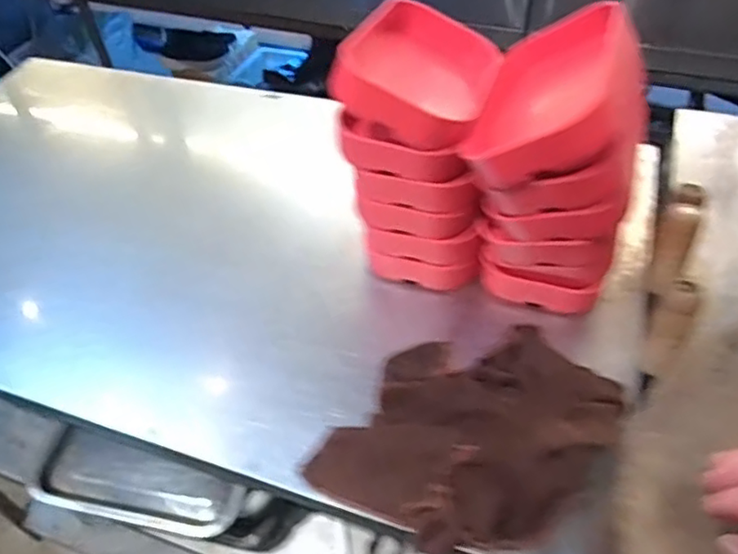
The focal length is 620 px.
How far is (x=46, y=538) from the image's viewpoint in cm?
122.0

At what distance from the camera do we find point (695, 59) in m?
1.229

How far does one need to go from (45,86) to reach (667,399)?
976 millimetres

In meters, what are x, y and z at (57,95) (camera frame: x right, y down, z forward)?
(-0.496, -0.289, 0.972)

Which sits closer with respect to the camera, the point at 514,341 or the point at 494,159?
the point at 494,159

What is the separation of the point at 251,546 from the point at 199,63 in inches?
63.33

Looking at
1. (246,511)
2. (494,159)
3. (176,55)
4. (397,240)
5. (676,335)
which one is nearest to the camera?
(494,159)

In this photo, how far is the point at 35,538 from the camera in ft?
4.003

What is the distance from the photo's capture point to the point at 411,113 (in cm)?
49.6

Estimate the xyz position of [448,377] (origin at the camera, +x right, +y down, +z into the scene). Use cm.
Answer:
(7.1, 8.9, 55.9)

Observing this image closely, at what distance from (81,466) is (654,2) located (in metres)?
1.696

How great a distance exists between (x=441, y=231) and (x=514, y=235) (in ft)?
0.220

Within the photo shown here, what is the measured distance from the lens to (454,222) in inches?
22.79

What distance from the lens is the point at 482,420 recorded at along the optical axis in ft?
1.667

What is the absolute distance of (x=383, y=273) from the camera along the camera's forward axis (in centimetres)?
65.3

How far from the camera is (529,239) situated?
22.29 inches

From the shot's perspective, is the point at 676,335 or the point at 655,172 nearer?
the point at 676,335

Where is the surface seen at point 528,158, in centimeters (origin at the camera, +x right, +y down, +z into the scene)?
(12.1, -9.0, 47.6)

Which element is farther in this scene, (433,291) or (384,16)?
(433,291)

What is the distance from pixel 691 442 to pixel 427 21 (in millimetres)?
441

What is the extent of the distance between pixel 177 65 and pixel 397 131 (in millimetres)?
1663

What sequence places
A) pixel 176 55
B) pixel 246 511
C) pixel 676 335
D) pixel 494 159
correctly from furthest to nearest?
pixel 176 55 → pixel 246 511 → pixel 676 335 → pixel 494 159

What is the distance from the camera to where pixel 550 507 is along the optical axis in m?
0.473
